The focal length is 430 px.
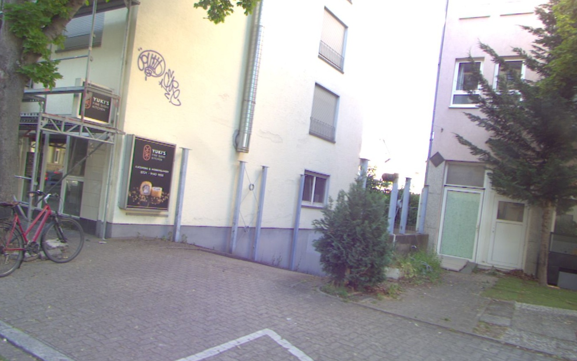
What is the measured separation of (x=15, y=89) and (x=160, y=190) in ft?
12.9

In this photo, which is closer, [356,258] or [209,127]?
[356,258]

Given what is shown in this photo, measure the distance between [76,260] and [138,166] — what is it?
9.90 feet

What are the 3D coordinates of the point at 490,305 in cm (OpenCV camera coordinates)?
(356, 212, 745)

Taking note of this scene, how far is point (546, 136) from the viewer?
33.2 feet

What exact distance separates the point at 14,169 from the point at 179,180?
4.21 meters

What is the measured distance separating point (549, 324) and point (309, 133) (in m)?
10.9

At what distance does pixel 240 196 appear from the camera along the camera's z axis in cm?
1275

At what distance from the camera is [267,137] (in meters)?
14.0

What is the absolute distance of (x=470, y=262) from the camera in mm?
12857

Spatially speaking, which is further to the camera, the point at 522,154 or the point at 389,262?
the point at 522,154

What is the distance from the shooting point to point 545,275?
1033 cm

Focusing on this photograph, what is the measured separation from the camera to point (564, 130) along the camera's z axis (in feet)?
30.5

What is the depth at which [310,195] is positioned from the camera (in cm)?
1674

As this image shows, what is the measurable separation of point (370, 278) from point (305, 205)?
9.52 meters

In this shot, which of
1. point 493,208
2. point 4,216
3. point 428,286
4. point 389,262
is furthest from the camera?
point 493,208

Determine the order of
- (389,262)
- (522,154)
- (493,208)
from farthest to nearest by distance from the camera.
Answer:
(493,208) → (522,154) → (389,262)

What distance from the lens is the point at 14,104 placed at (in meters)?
7.07

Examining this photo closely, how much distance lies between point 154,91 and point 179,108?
81cm

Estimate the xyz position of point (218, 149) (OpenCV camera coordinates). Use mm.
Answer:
(-1963, -830, 12252)

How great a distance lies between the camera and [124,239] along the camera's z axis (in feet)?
32.3

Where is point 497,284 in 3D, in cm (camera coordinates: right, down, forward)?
(500, 238, 1011)
